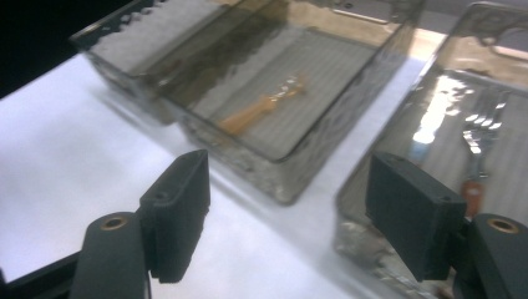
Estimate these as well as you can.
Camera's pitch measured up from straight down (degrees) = 36
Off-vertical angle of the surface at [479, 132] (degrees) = 89
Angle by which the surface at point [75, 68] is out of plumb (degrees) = 90
